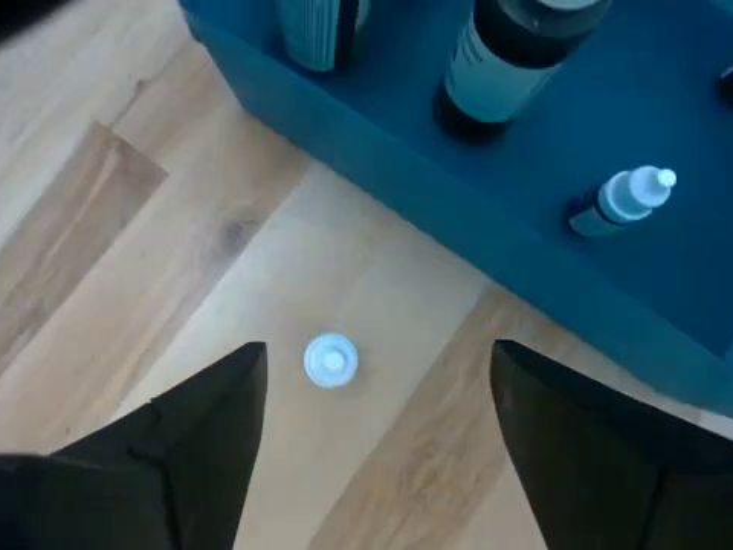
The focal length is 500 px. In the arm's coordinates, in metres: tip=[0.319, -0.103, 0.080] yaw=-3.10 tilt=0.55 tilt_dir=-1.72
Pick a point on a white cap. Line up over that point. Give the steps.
White cap: at (329, 353)
Where the gripper would land: (353, 369)
Error right in the image ≈ -0.008 m
Error up in the image ≈ 0.005 m
Image right, in the arm's axes = (cos(yaw), sin(yaw)) = (cos(-3.10), sin(-3.10)) = (-0.999, -0.042)
Image up, in the arm's axes = (-sin(yaw), cos(yaw)) = (0.042, -0.999)
Move = error right × image right + error up × image up = -0.008 × (-0.999, -0.042) + 0.005 × (0.042, -0.999) = (0.008, -0.005) m
New position = tip + move = (0.319, -0.103) + (0.008, -0.005) = (0.327, -0.108) m
Distance to move = √(0.008² + (-0.005)²) = 0.009 m
Lined up already (within 0.02 m)? 0.009 < 0.02, so yes
